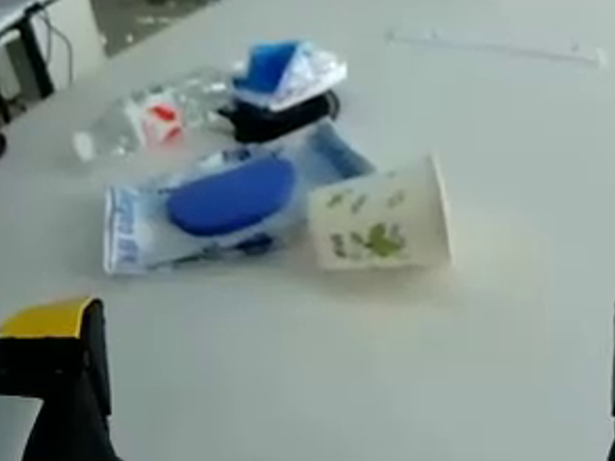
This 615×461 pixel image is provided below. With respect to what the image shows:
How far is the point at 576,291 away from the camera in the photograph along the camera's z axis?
241 mm

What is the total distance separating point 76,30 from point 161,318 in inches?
79.63

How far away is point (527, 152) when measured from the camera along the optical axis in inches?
13.54

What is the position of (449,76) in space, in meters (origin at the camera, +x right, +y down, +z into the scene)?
(0.159, -0.168, 0.459)

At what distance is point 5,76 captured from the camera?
60.47 inches

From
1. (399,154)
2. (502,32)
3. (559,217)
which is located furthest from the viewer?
(502,32)

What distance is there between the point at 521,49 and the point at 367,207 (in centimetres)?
39.0

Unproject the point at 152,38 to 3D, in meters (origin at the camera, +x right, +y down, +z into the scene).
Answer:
(-0.291, -0.330, 0.724)

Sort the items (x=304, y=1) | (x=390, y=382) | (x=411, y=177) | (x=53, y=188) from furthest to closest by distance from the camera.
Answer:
1. (x=304, y=1)
2. (x=53, y=188)
3. (x=411, y=177)
4. (x=390, y=382)

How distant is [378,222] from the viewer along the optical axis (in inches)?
9.92

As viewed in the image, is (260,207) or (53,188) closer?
(260,207)

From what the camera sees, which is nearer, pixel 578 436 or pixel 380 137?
pixel 578 436

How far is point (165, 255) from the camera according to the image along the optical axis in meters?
0.318

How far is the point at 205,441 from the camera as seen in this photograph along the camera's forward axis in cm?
22.0

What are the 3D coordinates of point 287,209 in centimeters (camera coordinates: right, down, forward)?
(-1.5, -1.5, 33.3)

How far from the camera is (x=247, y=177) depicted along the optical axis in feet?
1.203

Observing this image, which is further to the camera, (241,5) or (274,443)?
(241,5)

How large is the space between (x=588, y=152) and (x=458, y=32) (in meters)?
0.308

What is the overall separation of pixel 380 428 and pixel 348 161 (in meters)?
0.203

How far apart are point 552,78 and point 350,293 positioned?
347 mm

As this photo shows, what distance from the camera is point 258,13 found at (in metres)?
0.739

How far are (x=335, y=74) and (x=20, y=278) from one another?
354 millimetres

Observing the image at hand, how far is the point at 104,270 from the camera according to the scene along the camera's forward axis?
1.058ft
